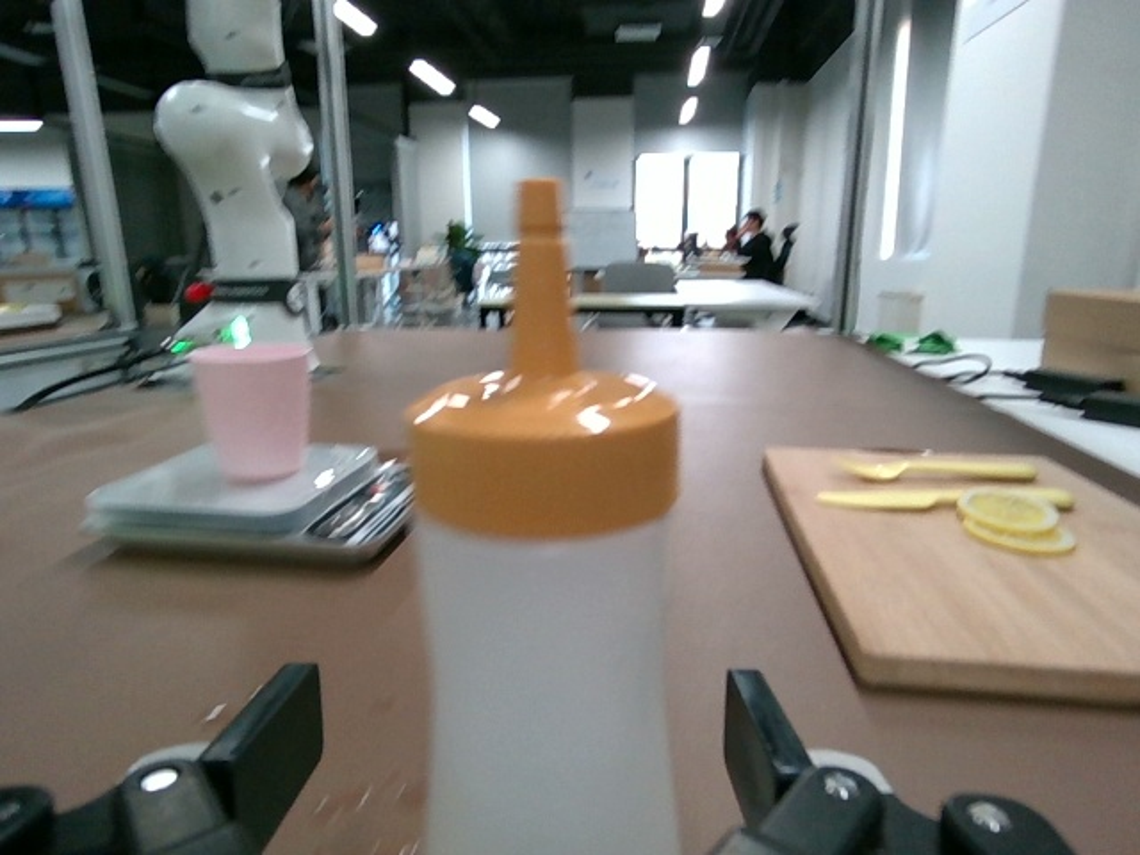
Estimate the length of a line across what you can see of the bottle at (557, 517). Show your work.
True size ≈ 4.5 cm
Opposite edges: (418, 518), (667, 517)
Size in pixels = √((667 - 418)² + (518 - 517)²) = 249 px
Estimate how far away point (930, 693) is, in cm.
30.1
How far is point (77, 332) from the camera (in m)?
1.725
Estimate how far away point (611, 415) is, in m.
0.115
